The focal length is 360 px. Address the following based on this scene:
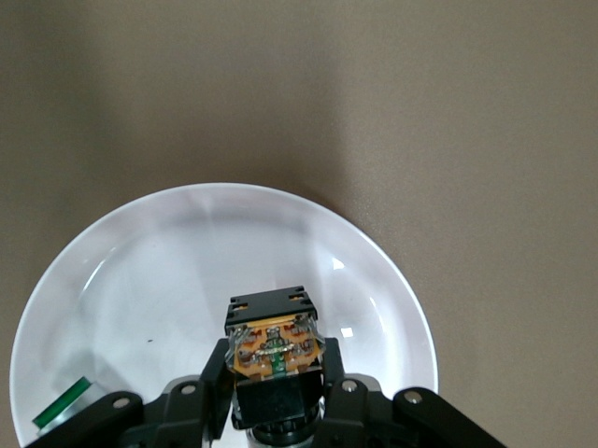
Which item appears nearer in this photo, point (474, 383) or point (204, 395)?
point (204, 395)

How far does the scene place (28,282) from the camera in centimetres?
16.9

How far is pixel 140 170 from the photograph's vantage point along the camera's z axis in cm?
16.5

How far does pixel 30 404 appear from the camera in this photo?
0.512 feet

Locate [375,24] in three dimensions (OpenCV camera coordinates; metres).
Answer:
(0.033, -0.090, 0.160)

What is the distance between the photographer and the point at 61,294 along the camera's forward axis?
0.157 meters

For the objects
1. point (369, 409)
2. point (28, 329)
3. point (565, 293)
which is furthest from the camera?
point (565, 293)

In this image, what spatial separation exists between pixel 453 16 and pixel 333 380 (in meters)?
0.162

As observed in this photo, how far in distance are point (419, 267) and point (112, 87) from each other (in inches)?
6.44

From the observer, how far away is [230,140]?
164mm

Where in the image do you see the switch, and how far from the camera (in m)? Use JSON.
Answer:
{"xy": [274, 338], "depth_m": 0.125}

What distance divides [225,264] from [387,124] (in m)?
0.098

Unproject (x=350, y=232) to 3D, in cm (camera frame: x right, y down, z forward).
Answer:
(2.1, 0.3, 15.5)

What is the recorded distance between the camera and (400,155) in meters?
0.167

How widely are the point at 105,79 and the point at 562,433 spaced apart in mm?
282

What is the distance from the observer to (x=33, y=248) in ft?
0.550

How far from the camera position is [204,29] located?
0.521 ft

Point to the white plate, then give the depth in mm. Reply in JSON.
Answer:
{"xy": [187, 266], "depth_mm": 164}

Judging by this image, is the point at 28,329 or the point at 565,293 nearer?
the point at 28,329
